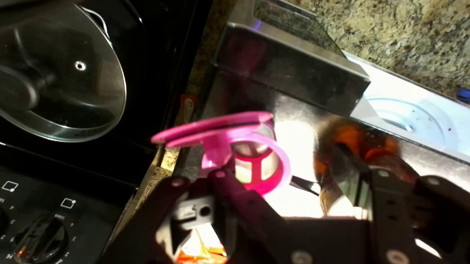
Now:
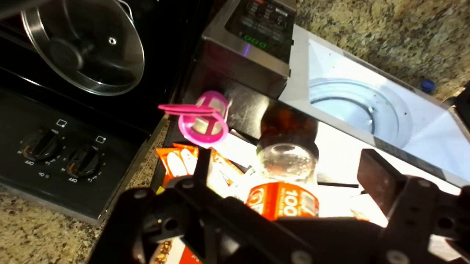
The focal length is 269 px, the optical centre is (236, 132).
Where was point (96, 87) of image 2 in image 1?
[60, 133]
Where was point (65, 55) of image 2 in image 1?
[10, 89]
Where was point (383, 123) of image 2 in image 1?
hidden
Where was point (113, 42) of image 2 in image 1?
[81, 68]
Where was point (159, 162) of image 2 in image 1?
hidden
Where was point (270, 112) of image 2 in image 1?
[335, 138]
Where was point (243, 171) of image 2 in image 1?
hidden
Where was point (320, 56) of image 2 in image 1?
hidden
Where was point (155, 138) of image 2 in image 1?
[142, 191]
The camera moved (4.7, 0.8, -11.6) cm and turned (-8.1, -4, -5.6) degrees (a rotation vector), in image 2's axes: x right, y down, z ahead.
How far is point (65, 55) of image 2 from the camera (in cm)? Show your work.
Match in image 1: (10, 89)
Lens distortion: small
Corrected for the turn = (10, 89) rotated by (8.1, 4, 5.6) degrees = (39, 31)
Shift in x = 39 − 65 = -26 px
Pixels from centre = 39 − 236 = -197 px
Depth = (focal length × move right − pixels from centre × move ahead) / shift = (269 × 4.7 − (-197) × (-11.6)) / (-26) = (1264.3 − 2285.2) / (-26) = -1020.9 / (-26) = 39.3 cm
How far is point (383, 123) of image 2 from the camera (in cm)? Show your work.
Match in image 1: hidden, so can't triangulate
Depth ≈ 53.8 cm
